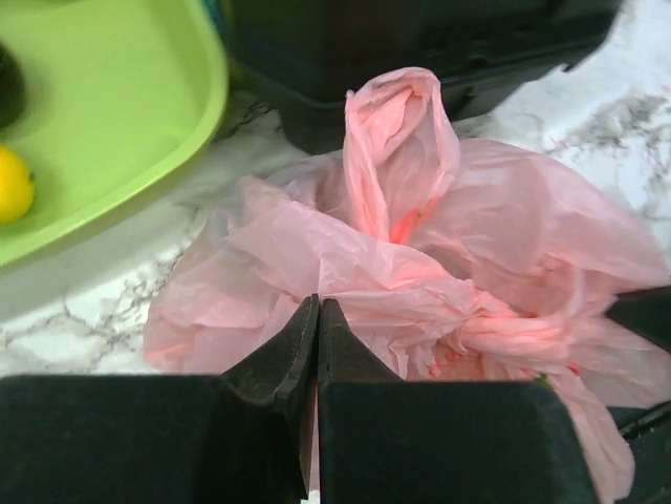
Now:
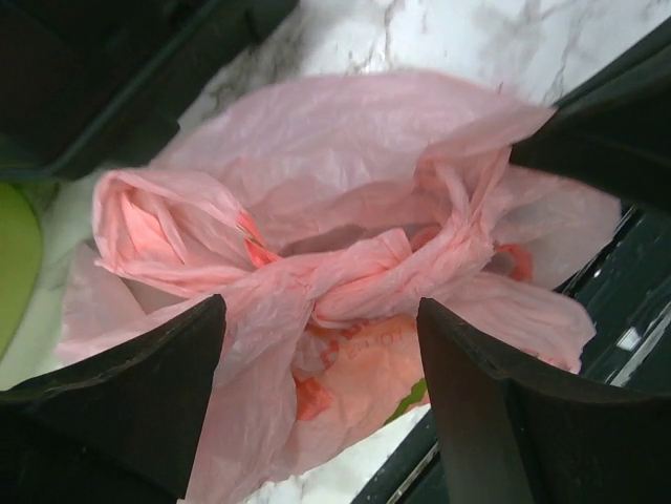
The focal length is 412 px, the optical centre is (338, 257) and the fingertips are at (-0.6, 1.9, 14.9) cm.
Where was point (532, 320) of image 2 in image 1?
[601, 450]
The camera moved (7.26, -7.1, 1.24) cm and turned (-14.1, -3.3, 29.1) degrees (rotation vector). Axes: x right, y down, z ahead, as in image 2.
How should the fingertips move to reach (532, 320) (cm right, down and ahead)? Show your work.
Same point in image 1: (601, 450)
Lens distortion: small
Corrected for the turn = (601, 450) rotated by (14.1, 3.3, -29.1) degrees = (660, 193)
Parallax in x = 660 − 532 = 128 px
Pixels from centre = 660 − 338 = 322 px
Depth = (focal length × move right − pixels from centre × move ahead) / parallax = (412 × 7.26 − 322 × 1.24) / 128 = (2991.12 − 399.28) / 128 = 2591.84 / 128 = 20.2 cm
Right of the camera = (x − centre x) × depth / focal length = (532 − 338) × 20.2 / 412 = 9.5 cm
Down from the camera = (y − centre y) × depth / focal length = (320 − 257) × 20.2 / 412 = 3.1 cm
Offset = (right, down, depth) − fingertips = (9.5, 3.1, 20.2) − (-0.6, 1.9, 14.9) = (10.1, 1.2, 5.3) cm
If I closed now, would that point be between the fingertips? no
